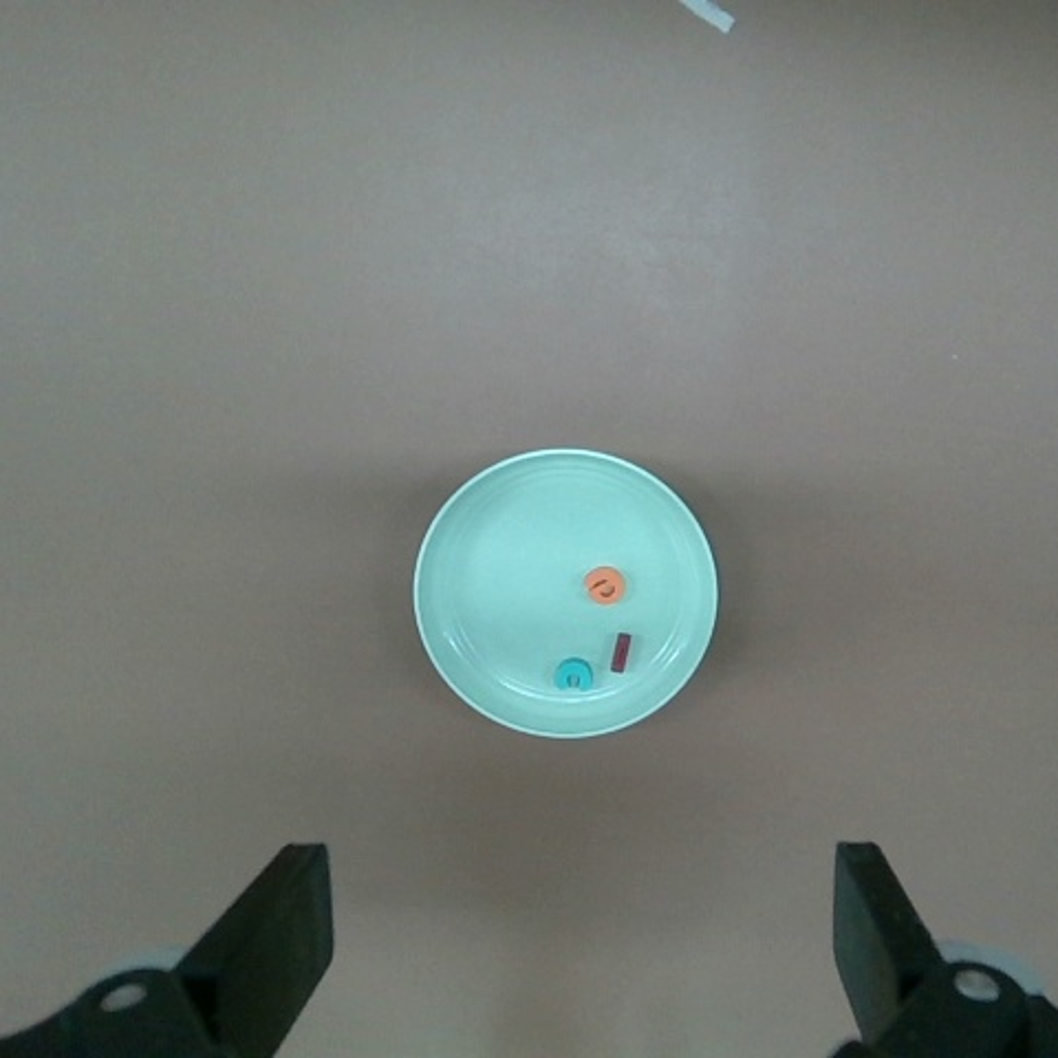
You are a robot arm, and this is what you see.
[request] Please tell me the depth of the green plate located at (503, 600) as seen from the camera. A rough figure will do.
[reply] approximately 23 inches
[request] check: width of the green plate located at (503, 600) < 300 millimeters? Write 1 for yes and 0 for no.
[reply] 1
